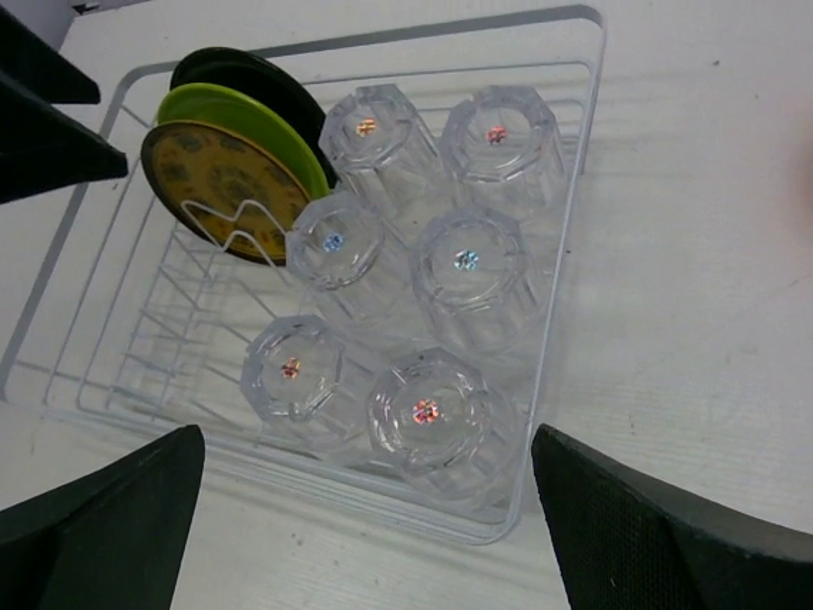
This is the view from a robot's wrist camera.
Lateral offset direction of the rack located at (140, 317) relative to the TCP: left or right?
Left.
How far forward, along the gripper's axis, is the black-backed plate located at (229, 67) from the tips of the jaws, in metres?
0.310 m.
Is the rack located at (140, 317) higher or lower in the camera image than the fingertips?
Higher.
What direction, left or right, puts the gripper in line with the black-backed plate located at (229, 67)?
Left.
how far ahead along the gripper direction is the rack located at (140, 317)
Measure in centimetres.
27.9 cm.
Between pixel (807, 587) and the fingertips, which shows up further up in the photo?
The fingertips.
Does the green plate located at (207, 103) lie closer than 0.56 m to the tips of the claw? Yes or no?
Yes.
